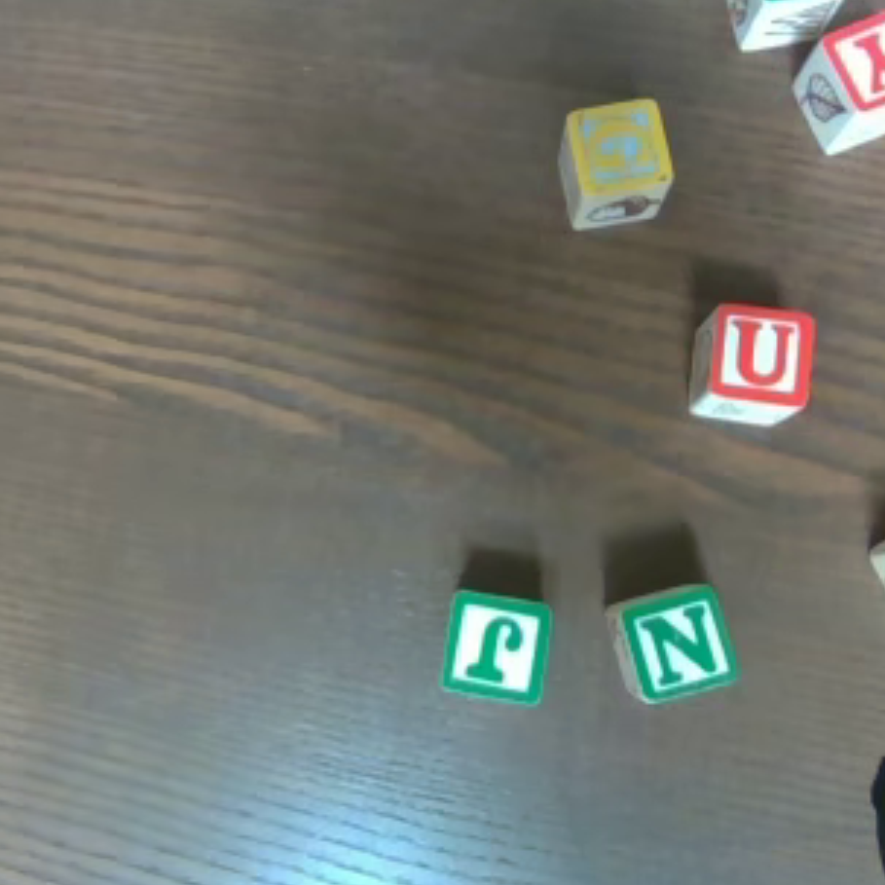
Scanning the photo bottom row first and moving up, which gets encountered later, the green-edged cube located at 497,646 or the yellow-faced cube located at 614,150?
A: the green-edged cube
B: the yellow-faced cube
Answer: B
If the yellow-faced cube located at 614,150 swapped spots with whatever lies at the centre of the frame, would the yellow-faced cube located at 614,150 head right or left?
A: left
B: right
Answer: A
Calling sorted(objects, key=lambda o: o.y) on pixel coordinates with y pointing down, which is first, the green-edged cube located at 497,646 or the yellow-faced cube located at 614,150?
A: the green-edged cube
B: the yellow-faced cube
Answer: B
